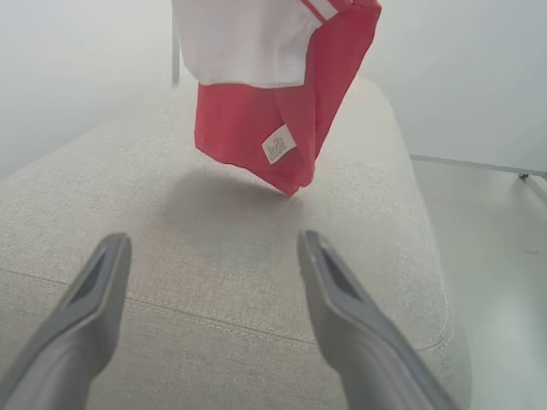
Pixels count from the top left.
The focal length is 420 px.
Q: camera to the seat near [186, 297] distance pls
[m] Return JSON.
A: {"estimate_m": 0.35}
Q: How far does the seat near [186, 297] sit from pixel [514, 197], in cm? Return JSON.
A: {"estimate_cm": 147}
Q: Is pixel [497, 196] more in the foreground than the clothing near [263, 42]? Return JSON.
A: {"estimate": false}
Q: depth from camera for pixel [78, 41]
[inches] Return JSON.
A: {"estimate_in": 39}
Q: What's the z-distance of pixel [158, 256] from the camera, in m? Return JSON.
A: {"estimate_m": 0.37}
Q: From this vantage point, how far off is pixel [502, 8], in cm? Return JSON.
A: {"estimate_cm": 133}
